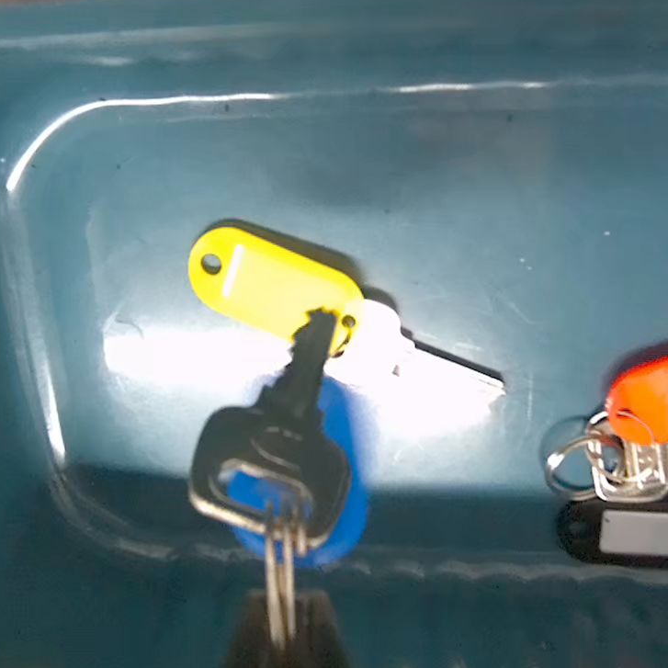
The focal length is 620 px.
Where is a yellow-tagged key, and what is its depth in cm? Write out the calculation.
Pixel: (253, 279)
Edge pixels: (190, 254), (355, 323)
Size in the image = sqrt((355 - 190)^2 + (323 - 254)^2) = 179 px
Real size: about 4.6 cm
Distance = focal length * real size / size in the image = 620 * 4.6 / 179 = 15.9 cm
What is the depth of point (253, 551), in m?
0.191
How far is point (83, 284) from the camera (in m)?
0.172
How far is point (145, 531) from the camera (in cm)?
19.4
